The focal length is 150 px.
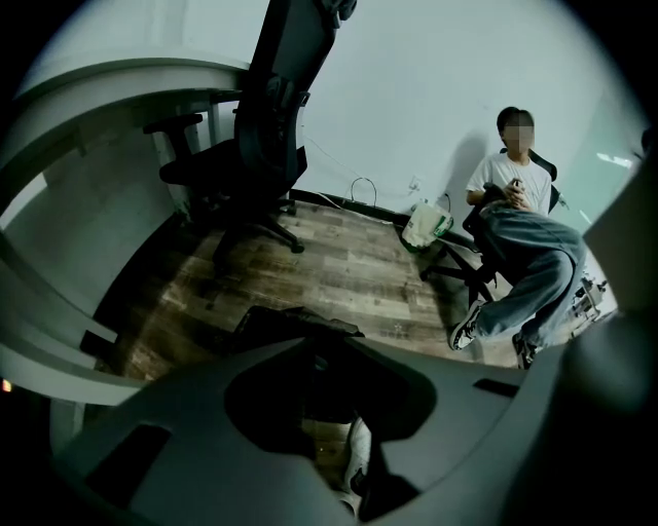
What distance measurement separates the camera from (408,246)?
1.000 metres

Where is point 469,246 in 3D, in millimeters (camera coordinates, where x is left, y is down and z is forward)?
(-1380, -162, 1218)

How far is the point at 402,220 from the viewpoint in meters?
1.162

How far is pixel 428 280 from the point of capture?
87.0 cm

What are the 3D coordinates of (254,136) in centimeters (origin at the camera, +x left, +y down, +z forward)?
(21.2, -36.1, 34.5)

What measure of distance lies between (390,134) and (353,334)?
1.062 metres

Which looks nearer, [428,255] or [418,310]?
[418,310]

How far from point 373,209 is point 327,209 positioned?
1.163 ft

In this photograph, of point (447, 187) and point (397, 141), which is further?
point (447, 187)

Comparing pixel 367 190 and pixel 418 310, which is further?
pixel 367 190

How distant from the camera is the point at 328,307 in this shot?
65.7cm

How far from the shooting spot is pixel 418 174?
882 mm

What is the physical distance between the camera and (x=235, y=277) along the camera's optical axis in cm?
65.8

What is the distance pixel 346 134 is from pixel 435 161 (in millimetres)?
600

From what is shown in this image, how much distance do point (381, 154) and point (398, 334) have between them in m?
1.029

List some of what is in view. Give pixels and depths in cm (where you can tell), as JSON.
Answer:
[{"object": "wooden floor", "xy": [350, 267], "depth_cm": 82.4}, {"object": "black-lined trash bin", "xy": [298, 321], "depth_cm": 32.3}, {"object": "white shoe", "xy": [355, 457]}]

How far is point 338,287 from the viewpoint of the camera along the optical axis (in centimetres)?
73.4

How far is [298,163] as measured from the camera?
1.915 ft
